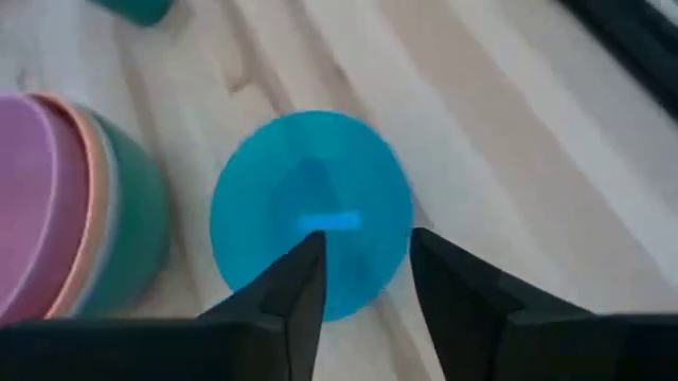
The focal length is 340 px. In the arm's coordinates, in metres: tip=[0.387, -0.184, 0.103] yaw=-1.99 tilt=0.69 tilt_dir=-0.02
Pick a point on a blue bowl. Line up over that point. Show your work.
Blue bowl: pixel (311, 178)
Going straight down, the gripper lands at: (410, 266)
Error right in the picture ~ -0.059 m
Error up in the picture ~ 0.057 m
Picture right, in the arm's axes = (cos(yaw), sin(yaw)) = (cos(-1.99), sin(-1.99)) = (-0.407, -0.913)
Picture up, in the arm's axes = (-sin(yaw), cos(yaw)) = (0.913, -0.407)
Move = error right * picture right + error up * picture up = -0.059 * (-0.407, -0.913) + 0.057 * (0.913, -0.407) = (0.076, 0.031) m
Target = tip + move = (0.387, -0.184) + (0.076, 0.031) = (0.463, -0.153) m
Length of the move = sqrt(0.076**2 + 0.031**2) = 0.082 m
Lined up before moving (within 0.02 m)? 0.082 >= 0.02, so no
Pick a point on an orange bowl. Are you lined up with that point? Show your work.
Orange bowl: pixel (57, 106)
Going straight down, the gripper lands at: (410, 266)
Error right in the picture ~ -0.183 m
Error up in the picture ~ 0.087 m
Picture right, in the arm's axes = (cos(yaw), sin(yaw)) = (cos(-1.99), sin(-1.99)) = (-0.407, -0.913)
Picture up, in the arm's axes = (-sin(yaw), cos(yaw)) = (0.913, -0.407)
Move = error right * picture right + error up * picture up = -0.183 * (-0.407, -0.913) + 0.087 * (0.913, -0.407) = (0.154, 0.132) m
Target = tip + move = (0.387, -0.184) + (0.154, 0.132) = (0.541, -0.052) m
Length of the move = sqrt(0.154**2 + 0.132**2) = 0.203 m
Lined up (within 0.02 m)? 0.203 >= 0.02, so no
